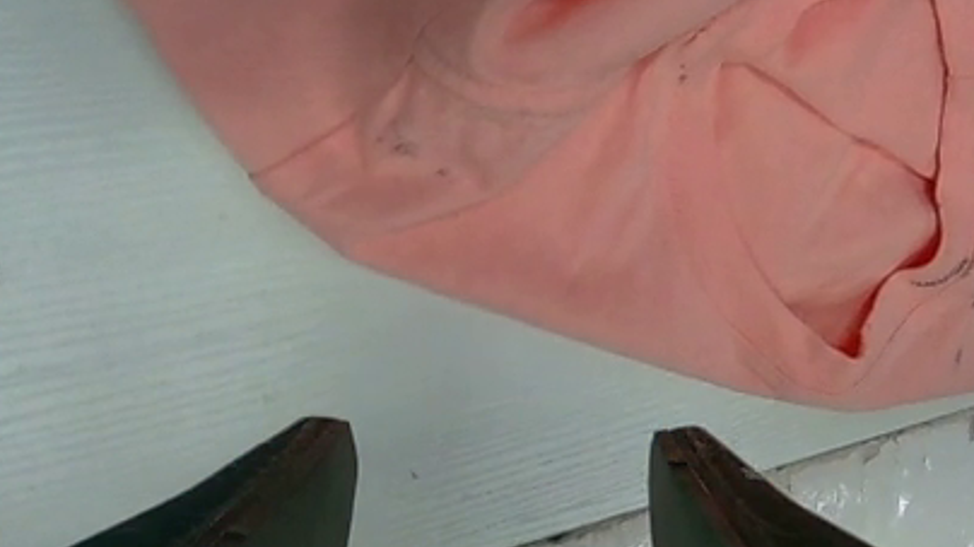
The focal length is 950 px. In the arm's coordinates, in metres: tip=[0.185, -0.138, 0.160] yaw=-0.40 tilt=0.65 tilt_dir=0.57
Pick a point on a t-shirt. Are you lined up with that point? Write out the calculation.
T-shirt: pixel (736, 54)
Going straight down, the gripper lands at: (325, 233)
Offset right in the image ≈ 0.128 m
Offset up in the image ≈ 0.047 m
Image right, in the arm's axes = (cos(yaw), sin(yaw)) = (cos(-0.40), sin(-0.40)) = (0.921, -0.389)
Image up, in the arm's axes = (-sin(yaw), cos(yaw)) = (0.389, 0.921)
Move = offset right × image right + offset up × image up = 0.128 × (0.921, -0.389) + 0.047 × (0.389, 0.921) = (0.136, -0.007) m
Goal = tip + move = (0.185, -0.138) + (0.136, -0.007) = (0.321, -0.145) m
Length of the move = √(0.136² + (-0.007)²) = 0.136 m
Lined up (within 0.02 m)? 0.136 ≥ 0.02, so no
